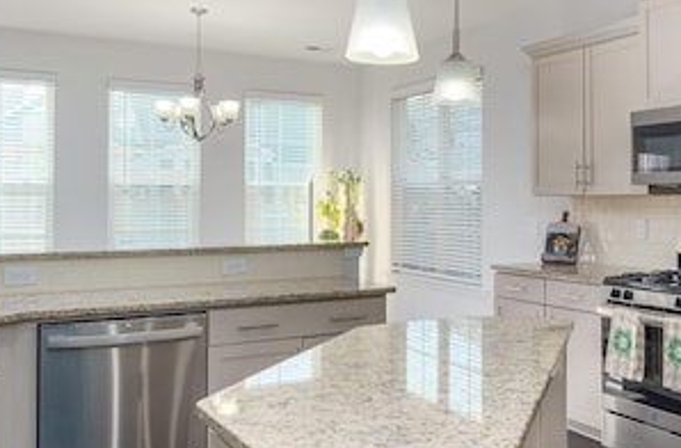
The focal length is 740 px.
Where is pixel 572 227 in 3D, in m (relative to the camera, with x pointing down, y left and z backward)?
(0.02, -1.55, -4.77)

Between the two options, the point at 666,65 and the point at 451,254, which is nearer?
the point at 666,65

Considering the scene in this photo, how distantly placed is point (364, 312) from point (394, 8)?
2.06 metres

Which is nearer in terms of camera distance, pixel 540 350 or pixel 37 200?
pixel 540 350

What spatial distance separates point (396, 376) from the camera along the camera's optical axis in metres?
1.87

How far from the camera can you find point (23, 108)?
689cm

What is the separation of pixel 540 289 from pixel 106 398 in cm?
243

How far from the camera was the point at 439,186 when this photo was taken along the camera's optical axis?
6.58 m

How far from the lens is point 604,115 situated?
4234 millimetres

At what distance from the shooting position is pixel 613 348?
145 inches

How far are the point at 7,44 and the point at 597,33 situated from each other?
4.99 metres

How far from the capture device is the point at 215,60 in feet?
24.6

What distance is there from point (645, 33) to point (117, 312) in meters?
2.97

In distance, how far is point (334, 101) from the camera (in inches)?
315

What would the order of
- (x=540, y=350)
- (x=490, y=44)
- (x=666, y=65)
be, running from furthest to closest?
(x=490, y=44)
(x=666, y=65)
(x=540, y=350)

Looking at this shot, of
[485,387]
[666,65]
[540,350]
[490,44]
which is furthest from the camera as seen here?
[490,44]

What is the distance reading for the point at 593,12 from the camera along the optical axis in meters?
4.70

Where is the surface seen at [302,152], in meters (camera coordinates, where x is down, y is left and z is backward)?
(-0.76, 0.35, -7.91)

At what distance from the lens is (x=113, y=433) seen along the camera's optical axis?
3.33m

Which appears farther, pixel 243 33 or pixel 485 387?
pixel 243 33

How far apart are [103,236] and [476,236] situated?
335cm

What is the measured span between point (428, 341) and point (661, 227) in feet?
8.29

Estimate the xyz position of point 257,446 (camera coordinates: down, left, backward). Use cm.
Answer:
(39, 14, -137)
